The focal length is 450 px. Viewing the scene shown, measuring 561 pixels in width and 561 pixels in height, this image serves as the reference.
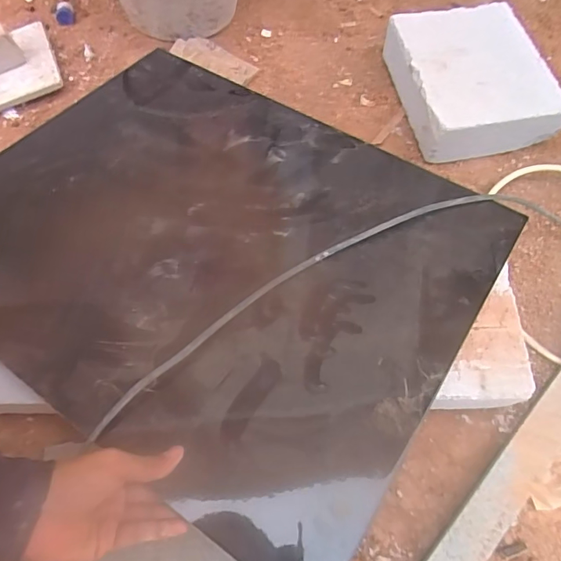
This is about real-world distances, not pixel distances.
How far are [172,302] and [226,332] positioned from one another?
0.224 ft

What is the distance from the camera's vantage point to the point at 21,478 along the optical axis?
0.329m

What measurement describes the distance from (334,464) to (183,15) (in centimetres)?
74.8

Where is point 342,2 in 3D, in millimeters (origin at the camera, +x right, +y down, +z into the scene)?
(119, -535, 864)

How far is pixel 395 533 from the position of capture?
0.487m

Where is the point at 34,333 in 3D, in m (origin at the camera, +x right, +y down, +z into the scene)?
(-0.247, 0.053, 0.463)

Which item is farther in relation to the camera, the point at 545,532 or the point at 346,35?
the point at 346,35

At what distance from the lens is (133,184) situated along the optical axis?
1.893 ft

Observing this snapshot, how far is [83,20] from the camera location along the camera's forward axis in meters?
0.839

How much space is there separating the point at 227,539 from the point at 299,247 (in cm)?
29.1

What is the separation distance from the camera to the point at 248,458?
392 millimetres

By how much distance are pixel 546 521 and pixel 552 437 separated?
8.8cm

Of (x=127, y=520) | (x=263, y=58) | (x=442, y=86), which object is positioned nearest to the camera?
(x=127, y=520)

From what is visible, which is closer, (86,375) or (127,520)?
(127,520)

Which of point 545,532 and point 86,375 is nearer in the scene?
point 86,375

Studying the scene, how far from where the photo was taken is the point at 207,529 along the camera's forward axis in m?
0.362

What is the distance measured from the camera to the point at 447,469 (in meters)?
0.516

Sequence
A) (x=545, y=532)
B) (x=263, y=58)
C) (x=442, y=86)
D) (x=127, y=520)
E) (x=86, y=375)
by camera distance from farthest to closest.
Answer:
(x=263, y=58) > (x=442, y=86) > (x=545, y=532) > (x=86, y=375) > (x=127, y=520)

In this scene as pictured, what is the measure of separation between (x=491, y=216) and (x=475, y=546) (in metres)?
0.358

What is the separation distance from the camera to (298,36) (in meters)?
0.834

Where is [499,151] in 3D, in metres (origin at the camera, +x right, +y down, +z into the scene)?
(0.333, -0.196, 0.682)

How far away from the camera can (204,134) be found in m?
0.619

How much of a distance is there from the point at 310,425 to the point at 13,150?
532mm
